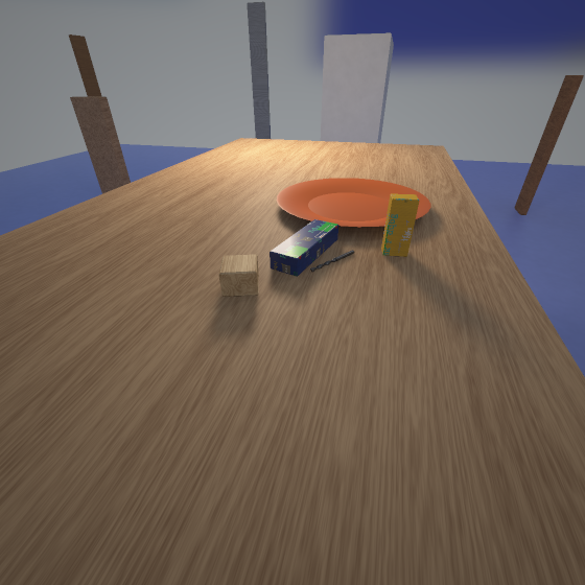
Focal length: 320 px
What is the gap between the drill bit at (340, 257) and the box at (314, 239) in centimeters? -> 0.7
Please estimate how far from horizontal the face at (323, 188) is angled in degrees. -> 15
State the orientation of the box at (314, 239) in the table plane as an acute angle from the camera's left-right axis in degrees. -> 60
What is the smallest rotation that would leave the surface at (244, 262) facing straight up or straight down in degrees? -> 0
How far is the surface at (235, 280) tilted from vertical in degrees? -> 0
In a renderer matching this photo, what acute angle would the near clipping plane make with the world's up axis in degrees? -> 34
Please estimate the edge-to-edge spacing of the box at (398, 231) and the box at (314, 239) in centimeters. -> 5.8
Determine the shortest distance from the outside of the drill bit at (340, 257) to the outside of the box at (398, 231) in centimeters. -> 3.4
